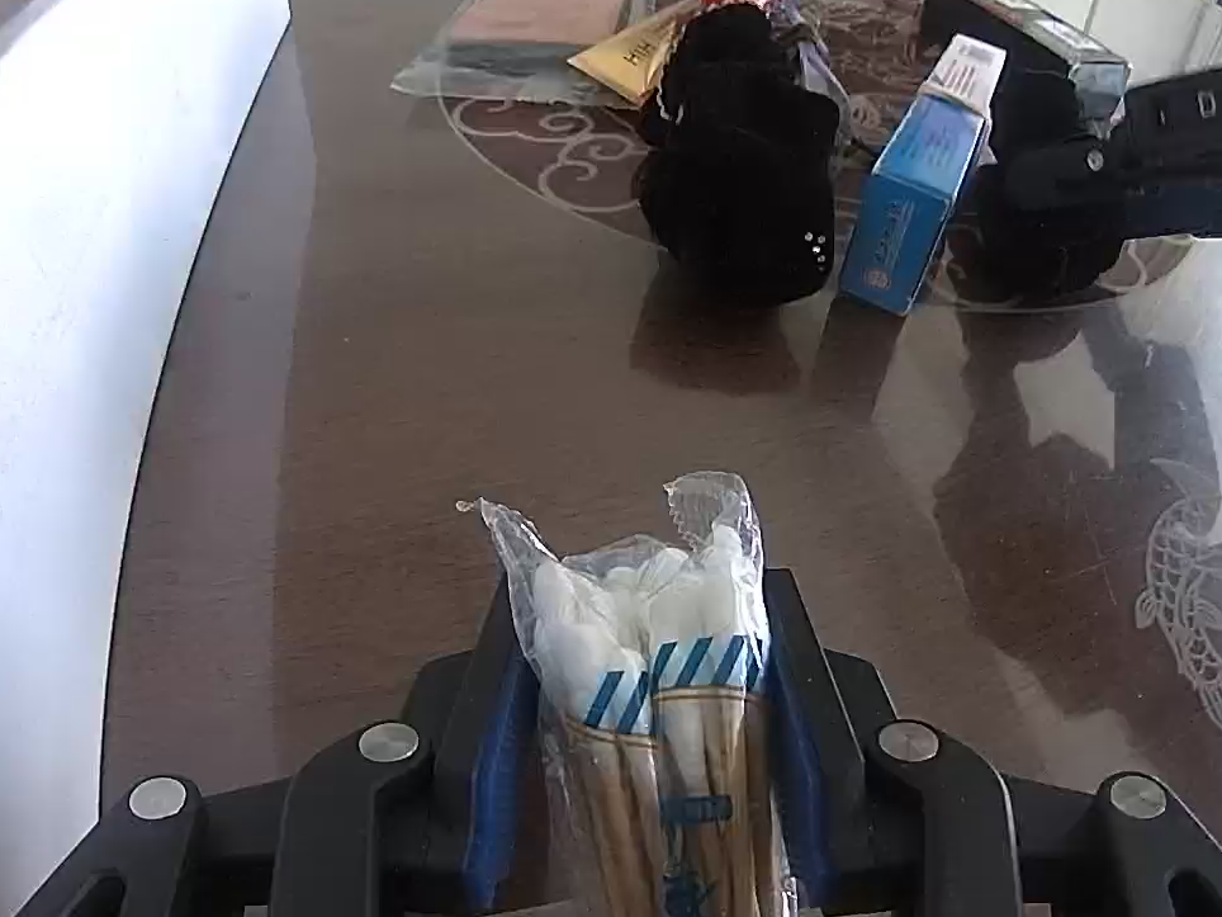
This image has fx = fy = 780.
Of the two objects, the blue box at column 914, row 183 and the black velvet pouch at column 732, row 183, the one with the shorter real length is the blue box.
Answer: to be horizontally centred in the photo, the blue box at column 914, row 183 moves left.
